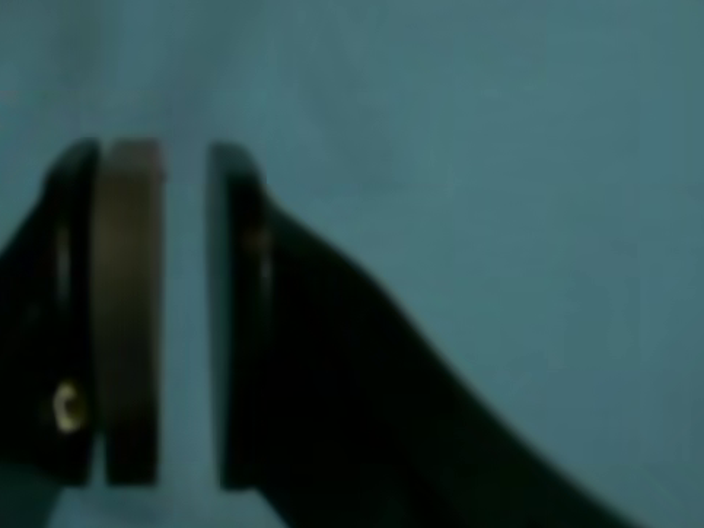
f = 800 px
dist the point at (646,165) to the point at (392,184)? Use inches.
2.7

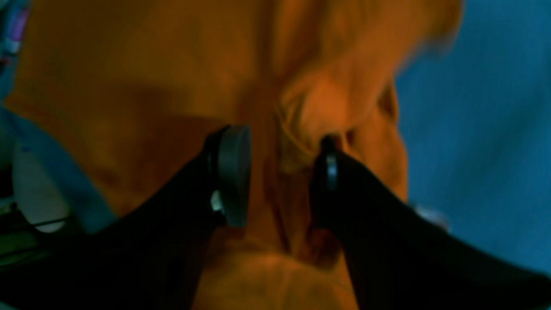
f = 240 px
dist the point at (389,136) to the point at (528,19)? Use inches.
3.2

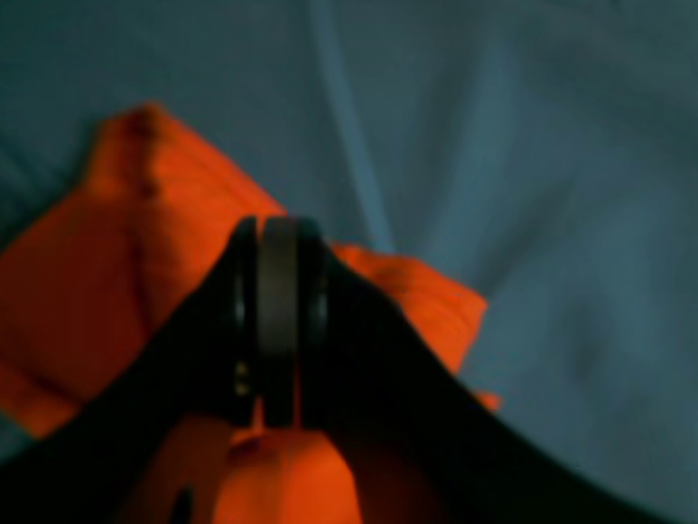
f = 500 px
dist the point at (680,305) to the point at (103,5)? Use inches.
12.8

